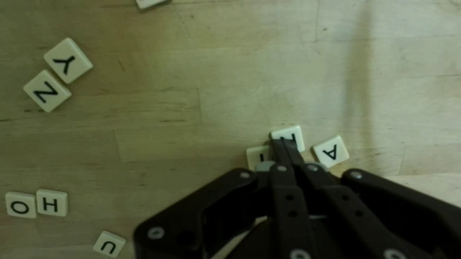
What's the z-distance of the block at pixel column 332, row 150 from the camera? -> 17.6 cm
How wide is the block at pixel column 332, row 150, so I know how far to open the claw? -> 2.1 cm
